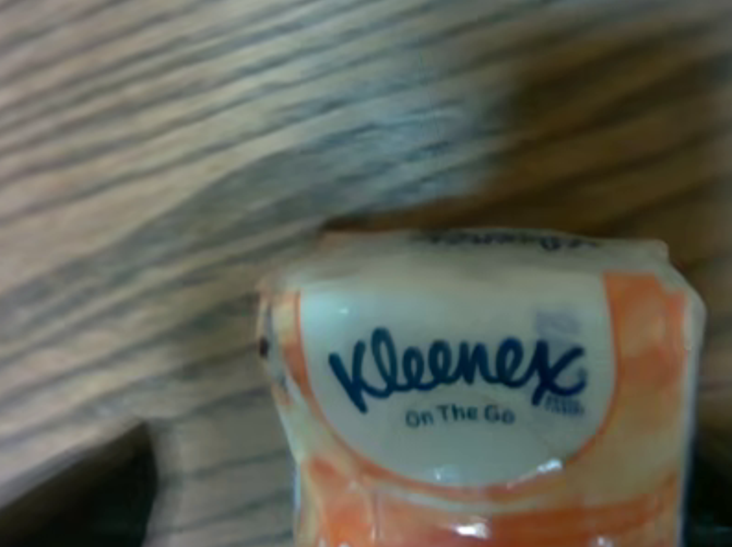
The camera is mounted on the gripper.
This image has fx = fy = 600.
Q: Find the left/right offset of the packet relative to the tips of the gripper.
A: 0.8 cm right
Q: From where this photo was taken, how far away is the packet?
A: 7.0 cm
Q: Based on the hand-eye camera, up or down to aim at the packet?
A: Up
